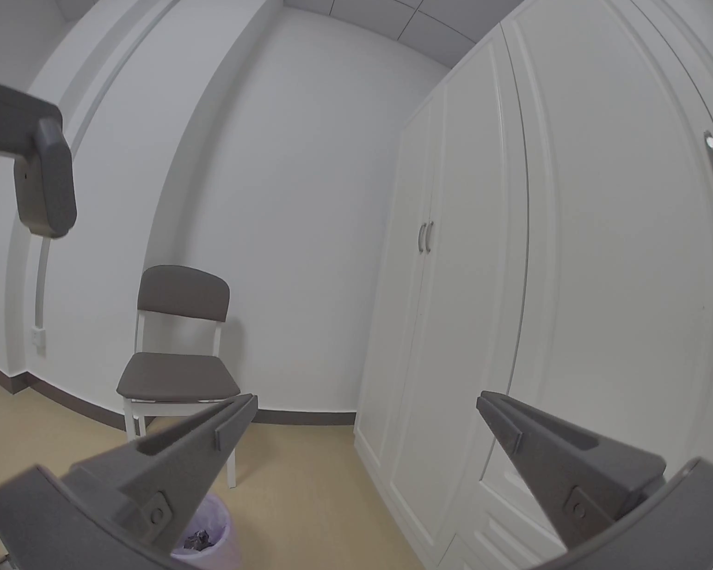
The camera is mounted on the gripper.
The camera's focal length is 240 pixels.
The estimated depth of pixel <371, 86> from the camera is 1353 mm.
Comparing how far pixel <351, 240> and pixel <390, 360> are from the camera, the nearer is pixel <390, 360>.
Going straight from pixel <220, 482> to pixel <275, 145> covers 1616 mm.
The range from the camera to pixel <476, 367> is 507 mm.
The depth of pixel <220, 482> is 684 mm.
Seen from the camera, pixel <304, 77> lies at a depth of 1214 mm.
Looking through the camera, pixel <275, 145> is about 1190 mm away.
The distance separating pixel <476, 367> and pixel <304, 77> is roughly 1792 mm.
